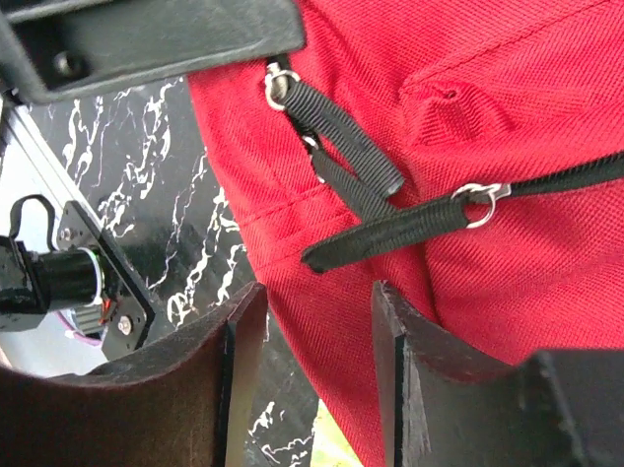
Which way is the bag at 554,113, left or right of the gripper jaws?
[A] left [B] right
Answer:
B
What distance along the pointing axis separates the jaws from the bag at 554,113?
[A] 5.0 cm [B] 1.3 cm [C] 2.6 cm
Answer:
C
